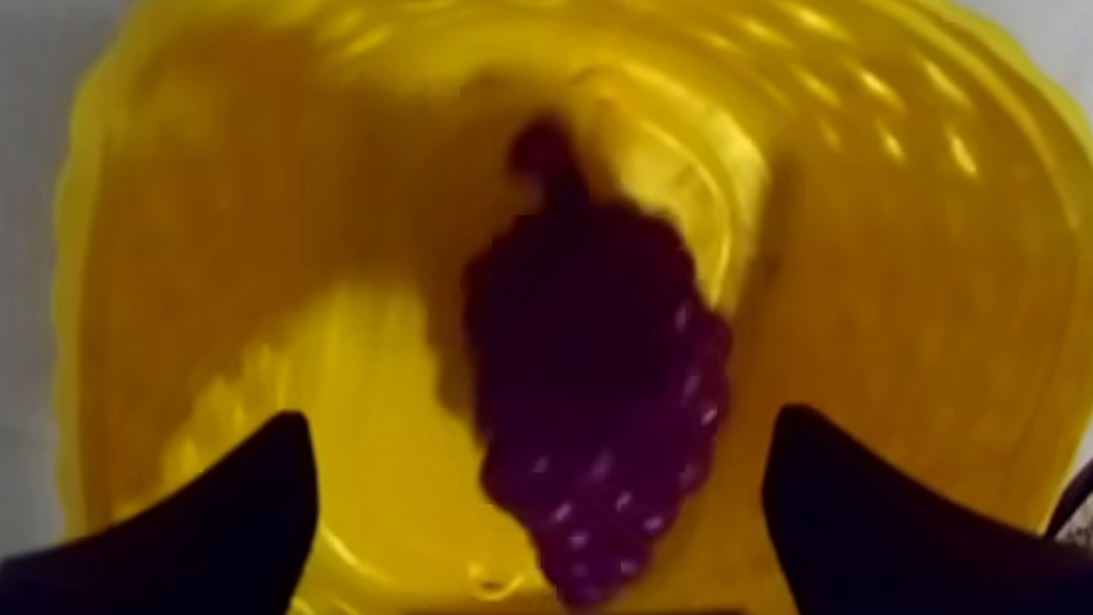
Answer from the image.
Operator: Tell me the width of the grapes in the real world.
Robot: ~6.4 centimetres
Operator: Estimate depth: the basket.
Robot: ~16.5 centimetres
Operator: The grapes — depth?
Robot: ~18.2 centimetres
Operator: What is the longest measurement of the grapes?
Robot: ~11.9 centimetres
